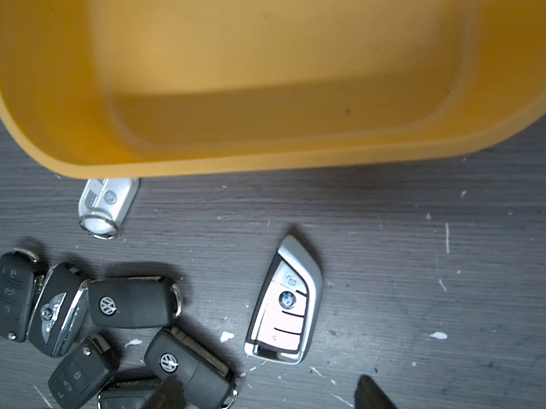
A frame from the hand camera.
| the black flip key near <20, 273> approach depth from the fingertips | 112 millimetres |
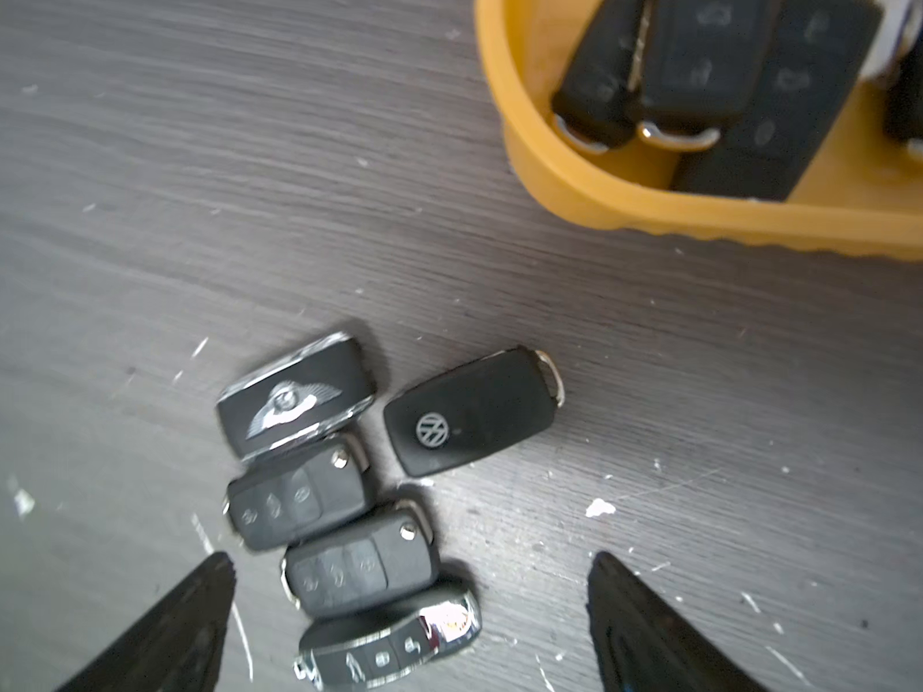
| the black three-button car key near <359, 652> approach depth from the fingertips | 22 millimetres |
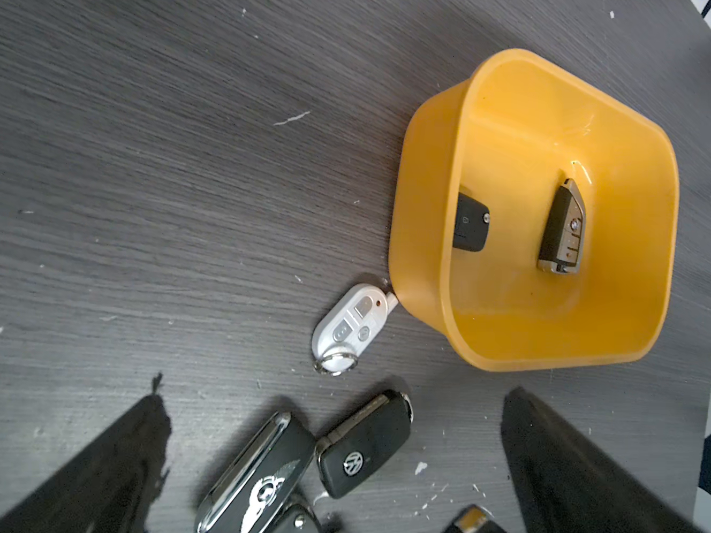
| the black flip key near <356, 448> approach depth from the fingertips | 67 millimetres |
